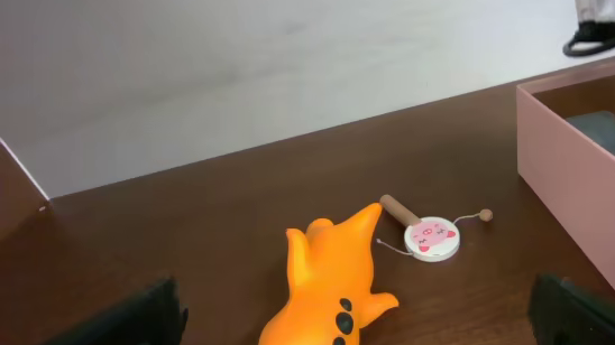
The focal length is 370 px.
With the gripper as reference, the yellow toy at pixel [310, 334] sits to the left.
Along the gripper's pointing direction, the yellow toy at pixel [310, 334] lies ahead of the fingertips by 0.079 m.
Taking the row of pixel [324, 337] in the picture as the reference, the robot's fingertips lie above it.
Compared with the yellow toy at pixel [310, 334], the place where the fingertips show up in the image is higher.
